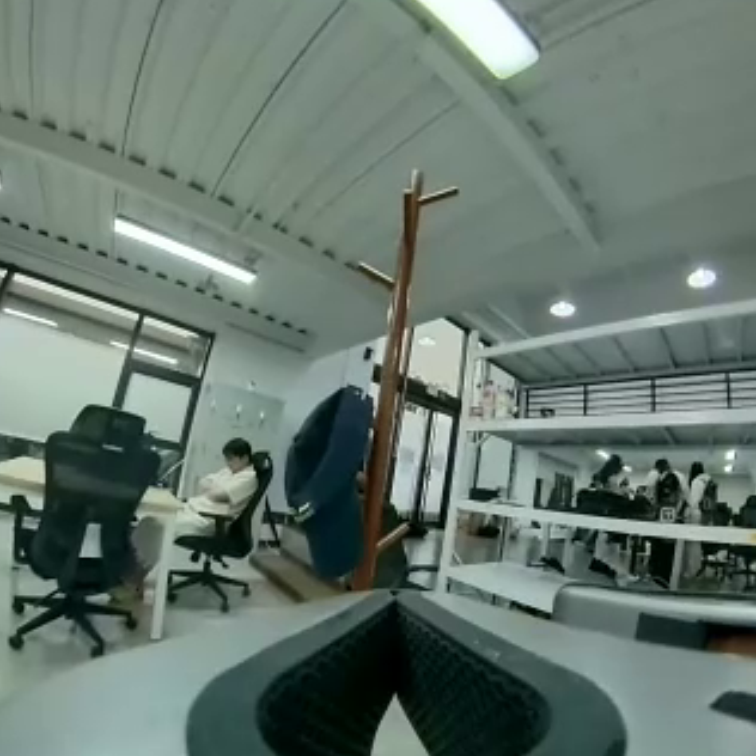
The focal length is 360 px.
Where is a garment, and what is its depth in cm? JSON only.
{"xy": [326, 482], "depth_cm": 49.9}
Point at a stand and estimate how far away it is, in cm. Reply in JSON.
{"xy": [393, 386], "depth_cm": 62.2}
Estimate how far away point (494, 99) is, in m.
1.247
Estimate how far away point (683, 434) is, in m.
1.383
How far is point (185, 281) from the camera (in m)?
3.699
